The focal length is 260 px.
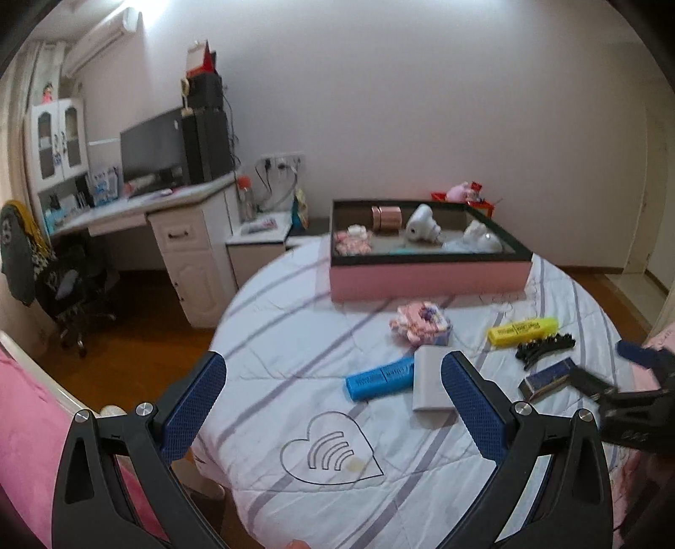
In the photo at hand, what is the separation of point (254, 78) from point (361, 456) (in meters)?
1.591

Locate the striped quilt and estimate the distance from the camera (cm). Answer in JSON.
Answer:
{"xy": [295, 338], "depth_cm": 25.2}

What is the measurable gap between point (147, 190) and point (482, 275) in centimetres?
169.8

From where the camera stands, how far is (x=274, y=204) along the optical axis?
1.451 metres

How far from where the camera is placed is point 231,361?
225 millimetres

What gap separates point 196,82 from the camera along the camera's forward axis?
856mm

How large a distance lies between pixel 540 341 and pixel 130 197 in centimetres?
190.4

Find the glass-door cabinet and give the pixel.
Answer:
(57,139)

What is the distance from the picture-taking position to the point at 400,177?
1357 mm

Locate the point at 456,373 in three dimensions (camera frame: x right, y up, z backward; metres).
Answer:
(0.050, -0.038, -0.090)

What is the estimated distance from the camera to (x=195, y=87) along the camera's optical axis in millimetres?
867

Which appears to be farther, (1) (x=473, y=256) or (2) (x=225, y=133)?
(2) (x=225, y=133)

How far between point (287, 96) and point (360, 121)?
0.419 metres

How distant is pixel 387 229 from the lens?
18.22 inches

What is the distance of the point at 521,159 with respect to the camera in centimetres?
121.7

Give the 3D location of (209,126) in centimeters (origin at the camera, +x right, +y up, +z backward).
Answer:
(-57.7, 71.4, -98.2)

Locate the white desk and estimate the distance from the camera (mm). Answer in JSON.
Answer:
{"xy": [139, 207], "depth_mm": 922}

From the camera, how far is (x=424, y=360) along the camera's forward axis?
182mm

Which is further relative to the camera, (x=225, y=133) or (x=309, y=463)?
(x=225, y=133)
